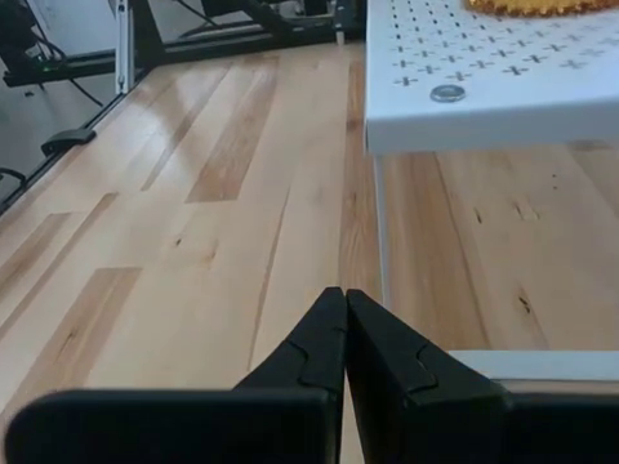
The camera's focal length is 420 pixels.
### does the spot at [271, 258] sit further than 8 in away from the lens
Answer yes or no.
yes

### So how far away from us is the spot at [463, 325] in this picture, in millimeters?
The spot at [463, 325] sits about 217 mm away.

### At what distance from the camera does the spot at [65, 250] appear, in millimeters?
I'd estimate 322 mm.

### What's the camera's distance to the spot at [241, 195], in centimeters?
The spot at [241, 195] sits about 34.5 cm away.

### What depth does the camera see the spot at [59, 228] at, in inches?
Roughly 13.7 in.

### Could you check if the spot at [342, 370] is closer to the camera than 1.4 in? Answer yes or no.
no

